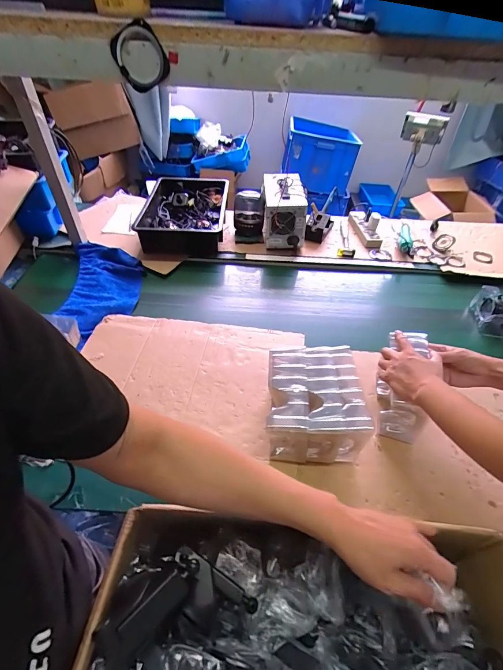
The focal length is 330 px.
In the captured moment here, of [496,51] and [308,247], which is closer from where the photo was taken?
[496,51]

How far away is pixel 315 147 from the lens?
1.632 meters

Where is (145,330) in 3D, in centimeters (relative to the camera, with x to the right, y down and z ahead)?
(-25.6, -1.2, 79.2)

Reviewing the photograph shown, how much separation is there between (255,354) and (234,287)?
263 millimetres

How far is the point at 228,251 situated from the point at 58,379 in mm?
826

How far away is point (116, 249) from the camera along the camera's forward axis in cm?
93.6

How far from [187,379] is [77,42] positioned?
0.555 metres

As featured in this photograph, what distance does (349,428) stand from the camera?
518 mm

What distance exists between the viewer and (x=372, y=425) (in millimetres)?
519

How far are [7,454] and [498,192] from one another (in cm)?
232.7

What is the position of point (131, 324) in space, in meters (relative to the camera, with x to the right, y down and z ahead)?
(-0.296, -0.026, 0.805)

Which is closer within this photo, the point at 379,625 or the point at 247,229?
the point at 379,625

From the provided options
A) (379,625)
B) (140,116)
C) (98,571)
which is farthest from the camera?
(140,116)

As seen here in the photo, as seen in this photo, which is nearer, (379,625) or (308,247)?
(379,625)

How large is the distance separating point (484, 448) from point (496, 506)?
278mm

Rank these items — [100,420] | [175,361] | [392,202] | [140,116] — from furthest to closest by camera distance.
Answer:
[392,202], [140,116], [175,361], [100,420]

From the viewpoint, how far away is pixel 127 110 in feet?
5.158

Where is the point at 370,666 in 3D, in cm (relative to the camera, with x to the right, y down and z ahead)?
(13.6, 37.8, 37.3)

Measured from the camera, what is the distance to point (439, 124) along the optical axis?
1.479 m

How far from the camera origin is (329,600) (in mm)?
416

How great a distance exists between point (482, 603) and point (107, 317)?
0.853 metres

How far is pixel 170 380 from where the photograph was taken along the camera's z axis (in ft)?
2.349

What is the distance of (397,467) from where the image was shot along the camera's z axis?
615 millimetres
